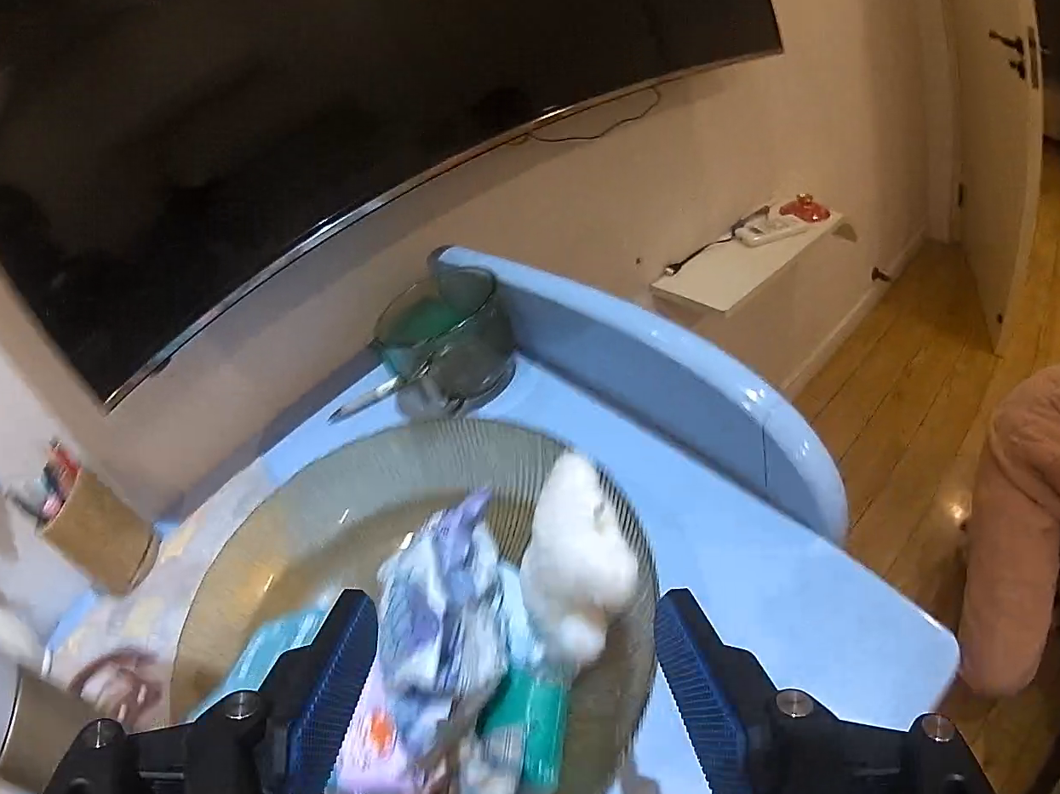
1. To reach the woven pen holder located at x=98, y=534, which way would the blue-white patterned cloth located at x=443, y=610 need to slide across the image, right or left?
left
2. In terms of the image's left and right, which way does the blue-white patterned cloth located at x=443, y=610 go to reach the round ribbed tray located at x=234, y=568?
left
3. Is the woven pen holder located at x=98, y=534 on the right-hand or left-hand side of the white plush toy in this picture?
left
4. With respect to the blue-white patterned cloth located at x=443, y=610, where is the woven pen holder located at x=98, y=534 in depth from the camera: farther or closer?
farther
